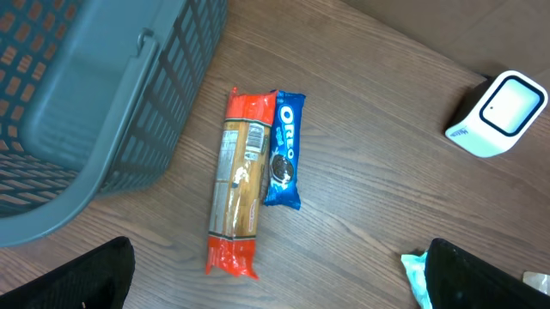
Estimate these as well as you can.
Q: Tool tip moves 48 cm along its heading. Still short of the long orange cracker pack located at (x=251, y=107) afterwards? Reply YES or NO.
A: NO
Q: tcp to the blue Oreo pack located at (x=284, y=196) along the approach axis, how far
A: ~0.30 m
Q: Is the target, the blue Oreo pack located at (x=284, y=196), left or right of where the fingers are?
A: Right
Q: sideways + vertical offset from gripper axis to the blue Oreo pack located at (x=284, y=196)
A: Right by 0.01 m and down by 0.18 m
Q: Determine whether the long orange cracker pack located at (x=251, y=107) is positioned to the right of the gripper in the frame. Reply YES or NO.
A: NO
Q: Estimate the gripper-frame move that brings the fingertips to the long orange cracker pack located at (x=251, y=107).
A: Left by 0.04 m, down by 0.06 m and forward by 0.36 m
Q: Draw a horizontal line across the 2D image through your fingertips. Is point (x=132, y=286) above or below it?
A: Below
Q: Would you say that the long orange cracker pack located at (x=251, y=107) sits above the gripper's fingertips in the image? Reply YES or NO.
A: YES
